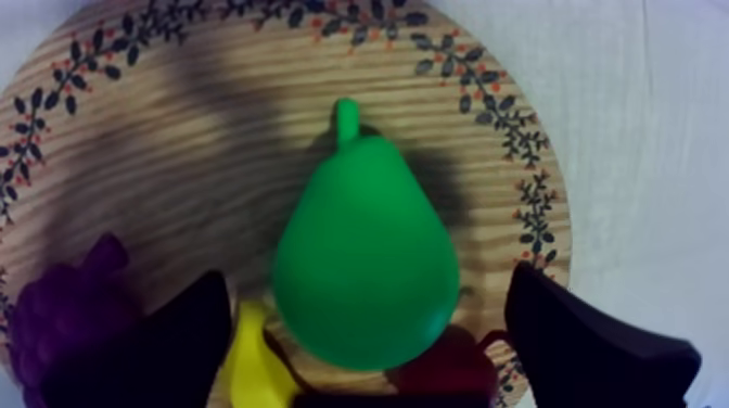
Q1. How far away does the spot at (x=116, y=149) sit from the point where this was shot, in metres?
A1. I'd estimate 0.156 m.

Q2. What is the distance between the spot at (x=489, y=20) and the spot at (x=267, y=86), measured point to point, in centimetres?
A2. The distance is about 10.8 cm.

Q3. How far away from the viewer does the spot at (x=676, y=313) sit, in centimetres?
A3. Estimated at 27.0 cm.

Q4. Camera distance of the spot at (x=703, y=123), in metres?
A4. That's 0.229 m.

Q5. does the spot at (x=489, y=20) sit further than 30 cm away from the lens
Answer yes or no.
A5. No.

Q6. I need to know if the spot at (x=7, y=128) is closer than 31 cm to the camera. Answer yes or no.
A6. Yes.

